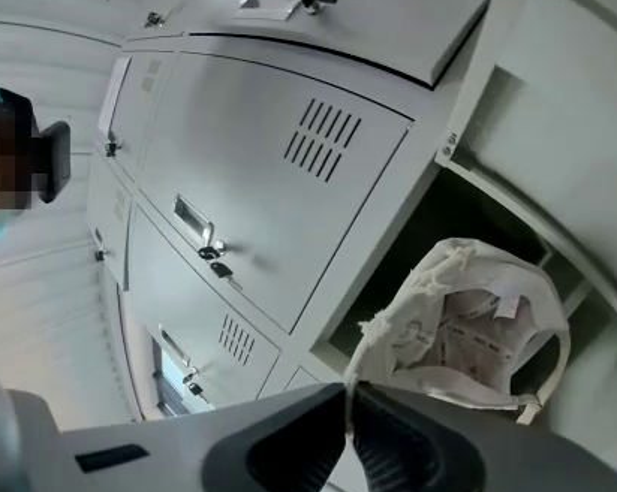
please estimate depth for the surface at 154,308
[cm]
~44.3 cm.
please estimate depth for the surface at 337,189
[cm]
~20.4 cm.
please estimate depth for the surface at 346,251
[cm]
~20.7 cm.
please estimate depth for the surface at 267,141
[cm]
~23.8 cm.
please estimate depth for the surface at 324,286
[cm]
~22.5 cm.
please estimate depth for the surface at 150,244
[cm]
~40.5 cm.
